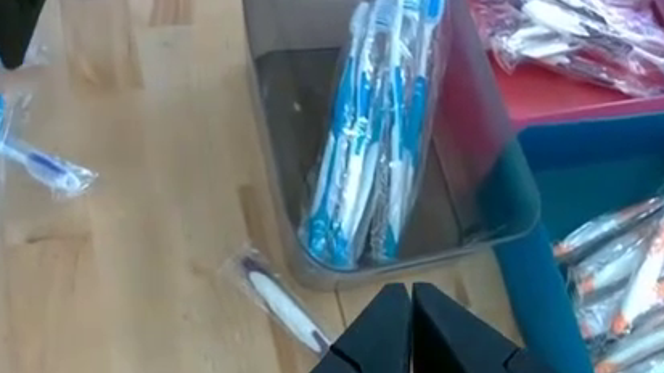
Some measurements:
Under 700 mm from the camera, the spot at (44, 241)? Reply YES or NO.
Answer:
YES
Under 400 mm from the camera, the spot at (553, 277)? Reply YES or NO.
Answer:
YES
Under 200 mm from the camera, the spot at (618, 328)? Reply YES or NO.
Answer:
NO
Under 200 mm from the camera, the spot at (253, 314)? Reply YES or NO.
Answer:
NO
